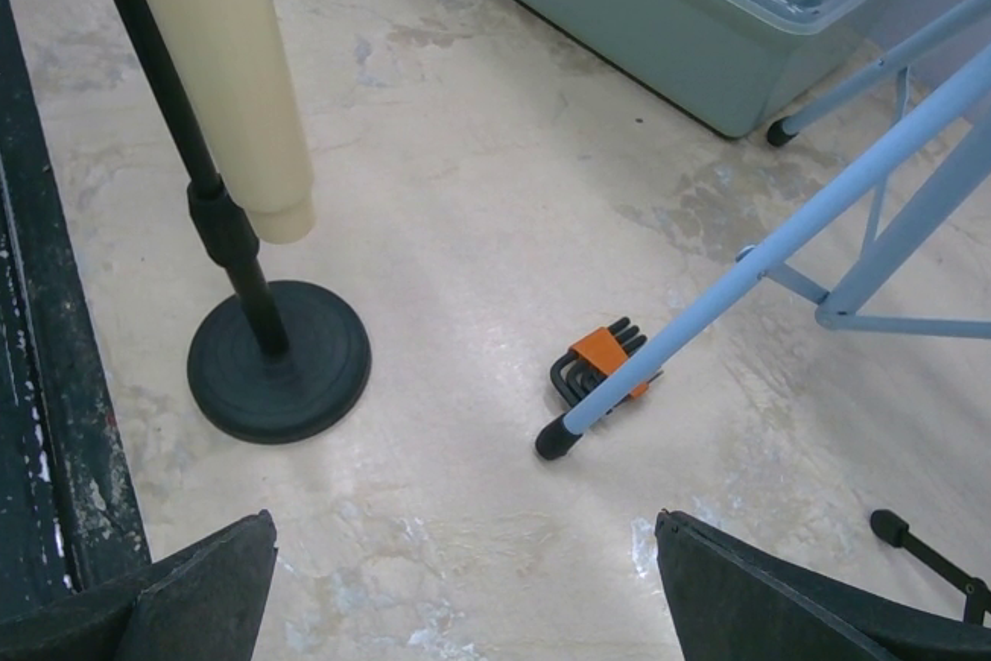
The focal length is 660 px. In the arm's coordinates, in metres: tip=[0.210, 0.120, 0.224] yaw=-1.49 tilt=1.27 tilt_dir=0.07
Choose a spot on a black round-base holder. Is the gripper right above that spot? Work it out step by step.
Black round-base holder: pixel (272, 398)
Where the gripper would land: (448, 659)
Gap right in the picture ~ -0.103 m
Gap up in the picture ~ 0.137 m
Picture right, in the arm's axes = (cos(yaw), sin(yaw)) = (cos(-1.49), sin(-1.49)) = (0.081, -0.997)
Picture up, in the arm's axes = (-sin(yaw), cos(yaw)) = (0.997, 0.081)
Move = gap right * picture right + gap up * picture up = -0.103 * (0.081, -0.997) + 0.137 * (0.997, 0.081) = (0.128, 0.114) m
Target = tip + move = (0.210, 0.120) + (0.128, 0.114) = (0.338, 0.234) m
Length of the move = sqrt(0.128**2 + 0.114**2) = 0.171 m
Lined up (within 0.02 m)? 0.171 >= 0.02, so no
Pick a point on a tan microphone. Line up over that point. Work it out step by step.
Tan microphone: pixel (219, 29)
Where the gripper would land: (448, 659)
Gap right in the picture ~ -0.070 m
Gap up in the picture ~ 0.134 m
Picture right, in the arm's axes = (cos(yaw), sin(yaw)) = (cos(-1.49), sin(-1.49)) = (0.081, -0.997)
Picture up, in the arm's axes = (-sin(yaw), cos(yaw)) = (0.997, 0.081)
Move = gap right * picture right + gap up * picture up = -0.070 * (0.081, -0.997) + 0.134 * (0.997, 0.081) = (0.128, 0.081) m
Target = tip + move = (0.210, 0.120) + (0.128, 0.081) = (0.338, 0.201) m
Length of the move = sqrt(0.128**2 + 0.081**2) = 0.151 m
Lined up before the move (within 0.02 m)? 0.151 >= 0.02, so no
